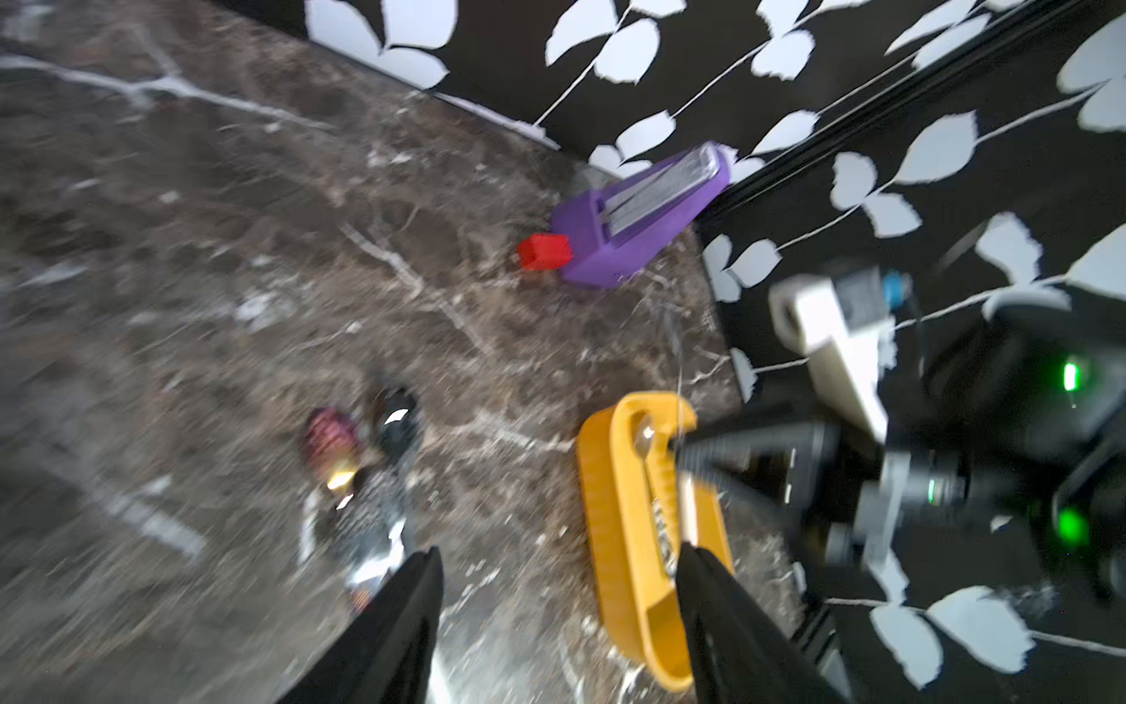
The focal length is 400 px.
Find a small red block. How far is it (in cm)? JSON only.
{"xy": [545, 250], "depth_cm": 44.7}
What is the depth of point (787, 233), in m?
0.763
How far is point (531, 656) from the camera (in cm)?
33.5
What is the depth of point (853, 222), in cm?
68.5
